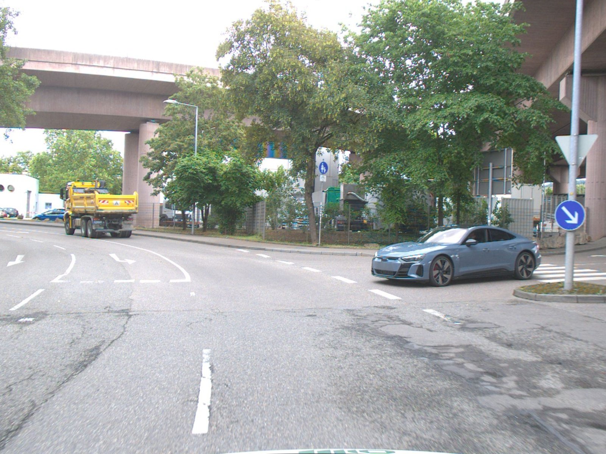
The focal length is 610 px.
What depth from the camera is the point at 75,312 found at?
10.3 metres

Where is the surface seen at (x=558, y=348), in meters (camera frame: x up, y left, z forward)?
(-1.42, -3.12, 7.43)

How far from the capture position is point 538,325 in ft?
29.4

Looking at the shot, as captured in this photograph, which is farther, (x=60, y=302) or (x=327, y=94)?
(x=327, y=94)

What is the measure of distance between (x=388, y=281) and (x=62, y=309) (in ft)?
25.6

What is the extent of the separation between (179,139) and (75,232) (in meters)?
9.43

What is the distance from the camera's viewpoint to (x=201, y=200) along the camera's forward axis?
39787 millimetres

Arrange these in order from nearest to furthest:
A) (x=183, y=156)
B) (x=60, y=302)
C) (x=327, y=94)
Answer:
1. (x=60, y=302)
2. (x=327, y=94)
3. (x=183, y=156)

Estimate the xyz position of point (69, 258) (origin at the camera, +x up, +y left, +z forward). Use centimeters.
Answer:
(-112, 866, 2292)

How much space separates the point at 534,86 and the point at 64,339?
25.5 m

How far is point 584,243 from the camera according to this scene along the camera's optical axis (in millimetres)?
33062

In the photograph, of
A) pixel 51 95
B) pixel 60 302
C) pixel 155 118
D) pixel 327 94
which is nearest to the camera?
pixel 60 302

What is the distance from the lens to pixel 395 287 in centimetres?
1400

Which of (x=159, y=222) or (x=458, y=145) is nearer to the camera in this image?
(x=458, y=145)

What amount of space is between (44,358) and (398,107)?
2446 centimetres

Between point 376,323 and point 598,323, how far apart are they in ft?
11.0

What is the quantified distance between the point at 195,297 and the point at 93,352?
17.2 feet

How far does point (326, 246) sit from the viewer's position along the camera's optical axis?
99.1 ft

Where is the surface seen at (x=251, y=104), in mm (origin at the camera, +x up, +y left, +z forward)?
(5779, 2534, 30335)

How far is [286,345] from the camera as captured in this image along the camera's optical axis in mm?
7580

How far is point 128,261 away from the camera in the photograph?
22072 mm

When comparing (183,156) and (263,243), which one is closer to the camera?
(263,243)

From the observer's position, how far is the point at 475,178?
29.0 meters
